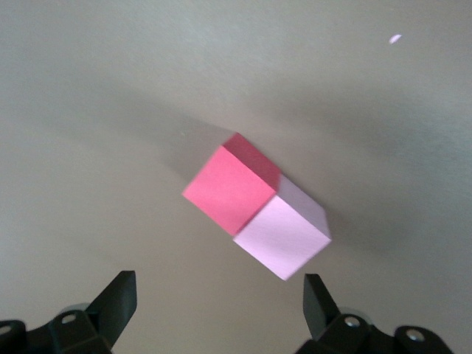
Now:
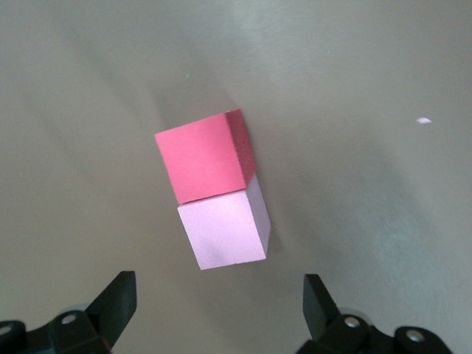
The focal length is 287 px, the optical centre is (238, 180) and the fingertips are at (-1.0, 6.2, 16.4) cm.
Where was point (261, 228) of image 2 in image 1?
[312, 216]
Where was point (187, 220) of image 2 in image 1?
[247, 245]
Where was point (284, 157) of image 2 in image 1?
[296, 146]
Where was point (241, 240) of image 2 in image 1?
[301, 236]
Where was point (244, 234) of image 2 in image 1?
[300, 230]
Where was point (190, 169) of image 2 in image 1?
[223, 203]
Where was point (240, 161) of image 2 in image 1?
[258, 173]
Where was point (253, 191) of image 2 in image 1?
[286, 190]
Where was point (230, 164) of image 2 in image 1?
[251, 181]
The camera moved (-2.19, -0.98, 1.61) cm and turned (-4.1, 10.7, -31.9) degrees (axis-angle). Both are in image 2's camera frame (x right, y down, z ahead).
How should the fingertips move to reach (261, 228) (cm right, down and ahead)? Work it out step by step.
Match in image 1: (312, 216)
Lens distortion: small
Corrected for the turn = (312, 216) rotated by (4.1, -10.7, 31.9) degrees = (236, 214)
Shift in x = 236 - 261 = -25 px
Pixels from centre = 236 - 238 = -2 px
Depth = (focal length * move right - pixels from centre * move ahead) / shift = (287 * (-2.19) - (-2) * 1.61) / (-25) = (-628.53 - (-3.22)) / (-25) = -625.31 / (-25) = 25.0 cm
Right of the camera = (x - centre x) * depth / focal length = (261 - 238) * 25.0 / 287 = 2.0 cm
Down from the camera = (y - centre y) * depth / focal length = (228 - 180) * 25.0 / 287 = 4.2 cm
Offset = (right, down, depth) - fingertips = (2.0, 4.2, 25.0) - (-1.0, 6.2, 16.4) = (3.0, -2.0, 8.6) cm
Is that point where the fingertips would close? no
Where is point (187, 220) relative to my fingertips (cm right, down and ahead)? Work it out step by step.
Match in image 1: (247, 245)
Lens distortion: small
Corrected for the turn = (247, 245) rotated by (4.1, -10.7, 31.9) degrees = (165, 206)
Shift in x = 165 - 187 = -22 px
Pixels from centre = 165 - 238 = -73 px
Depth = (focal length * move right - pixels from centre * move ahead) / shift = (287 * (-2.19) - (-73) * 1.61) / (-22) = (-628.53 - (-117.53)) / (-22) = -511 / (-22) = 23.2 cm
Right of the camera = (x - centre x) * depth / focal length = (187 - 238) * 23.2 / 287 = -4.1 cm
Down from the camera = (y - centre y) * depth / focal length = (220 - 180) * 23.2 / 287 = 3.2 cm
Offset = (right, down, depth) - fingertips = (-4.1, 3.2, 23.2) - (-1.0, 6.2, 16.4) = (-3.1, -3.0, 6.8) cm
Is that point where the fingertips would close? no
